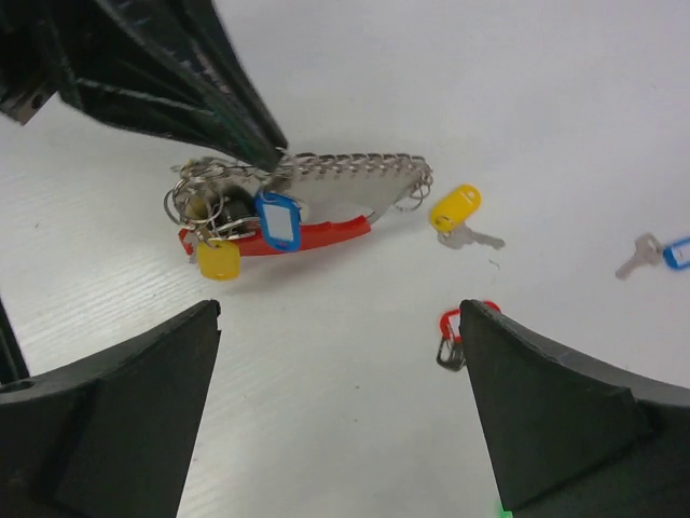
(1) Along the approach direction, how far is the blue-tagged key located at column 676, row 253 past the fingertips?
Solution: That'd be 13.7 cm.
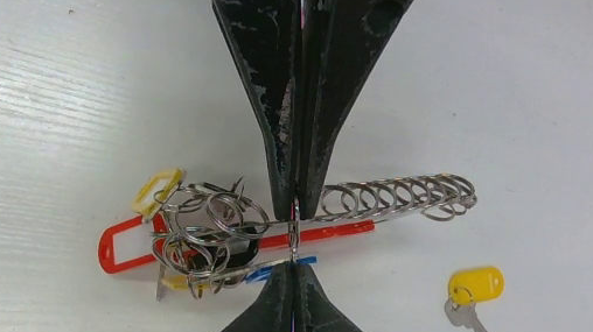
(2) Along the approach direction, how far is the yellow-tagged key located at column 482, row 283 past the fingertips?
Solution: That'd be 7.8 cm.
